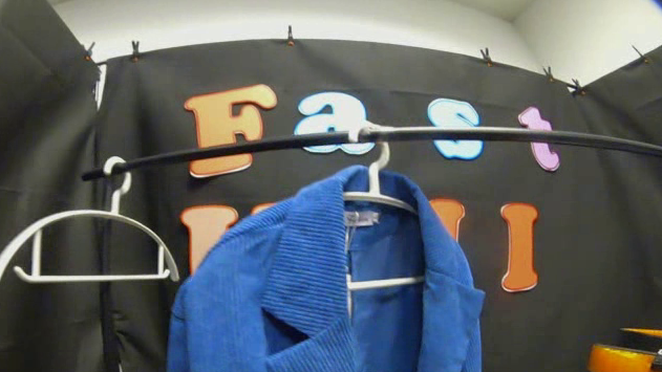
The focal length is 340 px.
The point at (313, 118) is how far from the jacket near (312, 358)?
approximately 84.6 centimeters
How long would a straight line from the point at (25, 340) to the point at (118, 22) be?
approximately 165.8 centimeters
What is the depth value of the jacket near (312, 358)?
approximately 21.5 centimeters
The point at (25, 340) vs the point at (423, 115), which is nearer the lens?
the point at (25, 340)
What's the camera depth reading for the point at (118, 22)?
approximately 126.9 centimeters
